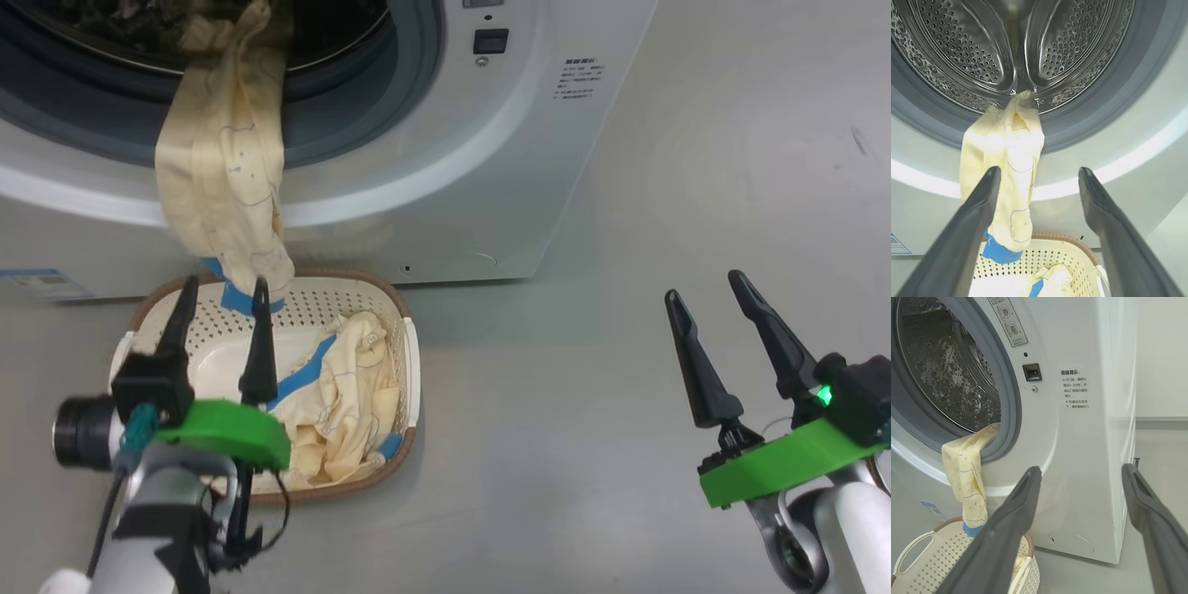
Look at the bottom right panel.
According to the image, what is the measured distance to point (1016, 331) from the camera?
24.9 cm

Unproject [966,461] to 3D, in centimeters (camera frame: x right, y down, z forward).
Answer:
(-13.7, 3.0, 42.6)

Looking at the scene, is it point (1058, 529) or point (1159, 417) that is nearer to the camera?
point (1058, 529)

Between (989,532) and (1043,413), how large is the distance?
0.792 feet

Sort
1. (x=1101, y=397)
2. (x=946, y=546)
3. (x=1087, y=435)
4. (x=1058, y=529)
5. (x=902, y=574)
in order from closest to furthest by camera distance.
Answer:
1. (x=1101, y=397)
2. (x=1087, y=435)
3. (x=1058, y=529)
4. (x=902, y=574)
5. (x=946, y=546)

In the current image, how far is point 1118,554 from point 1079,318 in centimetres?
44.6

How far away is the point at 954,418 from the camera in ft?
1.80

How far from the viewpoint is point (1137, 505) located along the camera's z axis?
0.07m

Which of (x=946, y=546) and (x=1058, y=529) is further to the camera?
(x=946, y=546)

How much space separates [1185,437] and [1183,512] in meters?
0.39

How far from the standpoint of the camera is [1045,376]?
26.1 centimetres

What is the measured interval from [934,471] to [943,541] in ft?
0.63

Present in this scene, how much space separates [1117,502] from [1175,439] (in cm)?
62.8

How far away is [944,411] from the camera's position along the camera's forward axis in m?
0.55

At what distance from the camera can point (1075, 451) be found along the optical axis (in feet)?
0.95

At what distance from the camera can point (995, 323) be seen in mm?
255

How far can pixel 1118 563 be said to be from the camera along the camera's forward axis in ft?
1.53

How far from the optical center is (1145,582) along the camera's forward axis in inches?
16.28

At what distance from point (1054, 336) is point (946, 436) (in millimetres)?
367

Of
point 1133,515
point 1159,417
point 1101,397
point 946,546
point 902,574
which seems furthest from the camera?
point 1159,417

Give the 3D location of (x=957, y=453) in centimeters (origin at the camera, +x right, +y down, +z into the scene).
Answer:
(-15.9, 1.6, 44.6)

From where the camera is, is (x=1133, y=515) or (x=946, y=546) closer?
(x=1133, y=515)

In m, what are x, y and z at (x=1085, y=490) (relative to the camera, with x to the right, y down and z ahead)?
(0.076, 0.075, 0.330)
